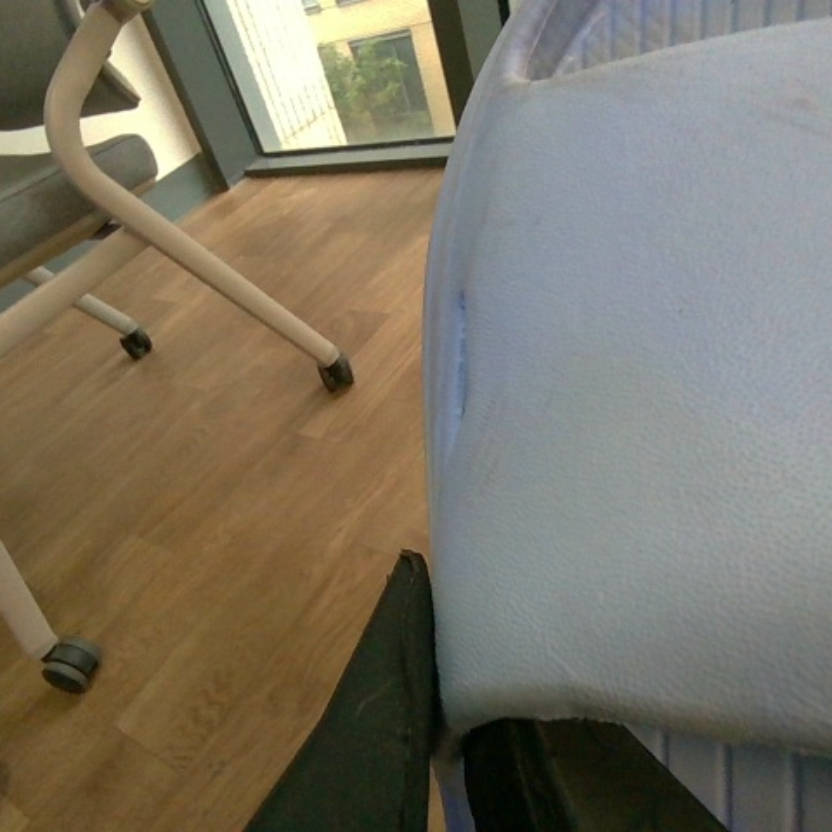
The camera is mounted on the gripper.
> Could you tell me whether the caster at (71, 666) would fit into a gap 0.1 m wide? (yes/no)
Yes
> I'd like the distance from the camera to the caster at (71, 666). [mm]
741 mm
